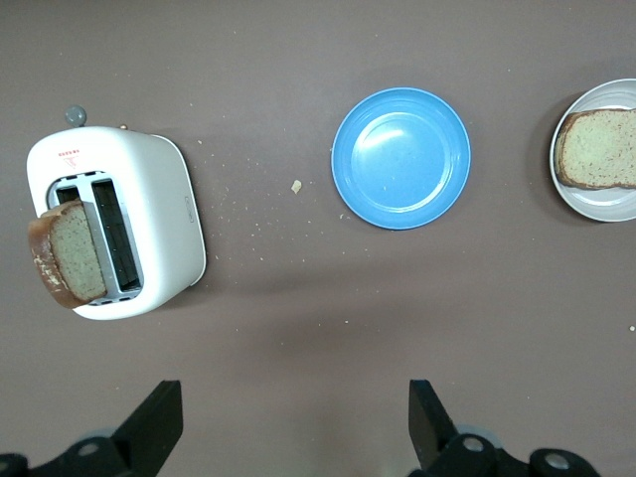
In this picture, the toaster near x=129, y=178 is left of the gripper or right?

left

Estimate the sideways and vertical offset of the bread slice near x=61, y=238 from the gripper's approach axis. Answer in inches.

9.9 in left and 1.8 in up

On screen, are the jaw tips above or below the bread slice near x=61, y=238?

below

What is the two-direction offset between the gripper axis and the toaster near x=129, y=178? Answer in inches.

8.0 in left and 4.3 in up

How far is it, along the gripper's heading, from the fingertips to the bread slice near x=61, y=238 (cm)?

about 22.3 cm

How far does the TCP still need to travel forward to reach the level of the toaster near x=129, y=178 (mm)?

about 271 mm

